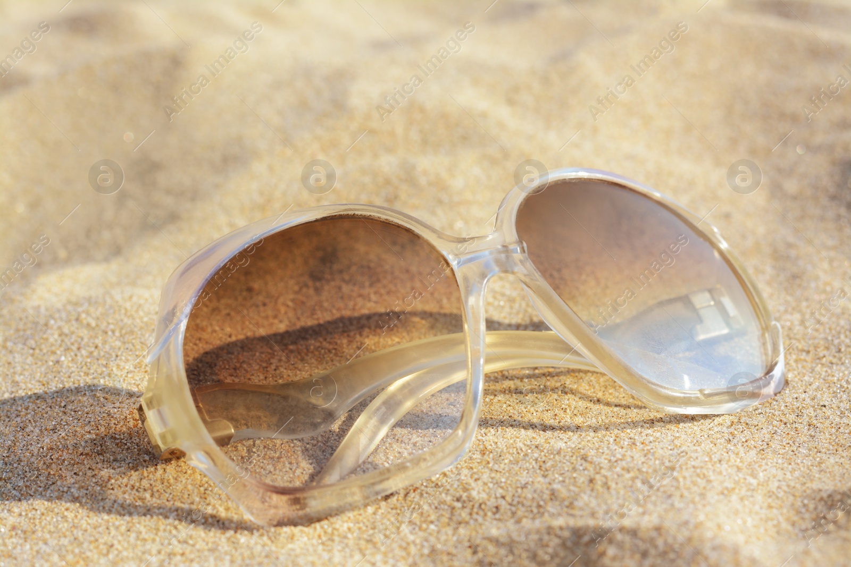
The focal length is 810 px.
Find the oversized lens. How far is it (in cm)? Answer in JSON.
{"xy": [323, 348], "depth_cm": 18.7}
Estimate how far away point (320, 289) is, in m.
0.208
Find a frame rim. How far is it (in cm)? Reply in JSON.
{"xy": [472, 296], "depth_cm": 17.4}
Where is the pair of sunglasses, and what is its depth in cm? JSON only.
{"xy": [415, 348], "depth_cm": 18.4}
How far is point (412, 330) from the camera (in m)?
0.190
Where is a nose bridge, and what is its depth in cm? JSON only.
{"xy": [492, 256], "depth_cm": 17.6}
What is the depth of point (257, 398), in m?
0.168
